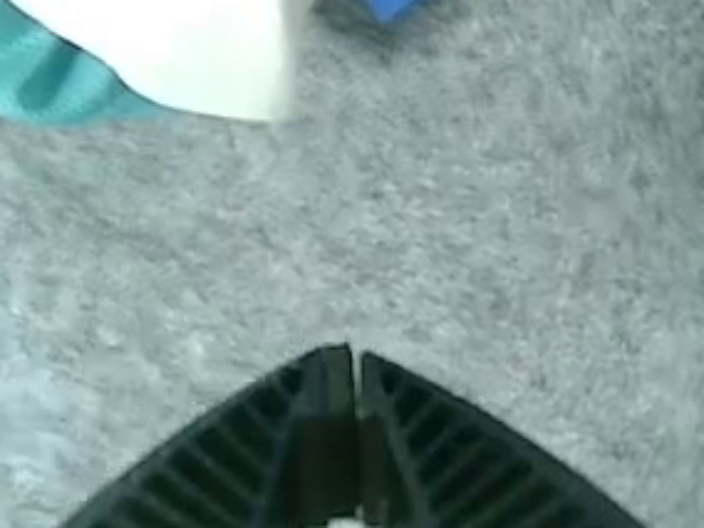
1. please estimate depth for the spot at pixel 638,80
(A) 9.5 cm
(B) 39.9 cm
(C) 19.4 cm
(C) 19.4 cm
2. What's the range from the camera to the spot at pixel 494,321?
(A) 6.6 cm
(B) 21.0 cm
(C) 11.8 cm
(D) 3.7 cm
(B) 21.0 cm
3. please estimate depth for the spot at pixel 618,345
(A) 20.2 cm
(B) 4.3 cm
(C) 12.1 cm
(D) 7.2 cm
(A) 20.2 cm
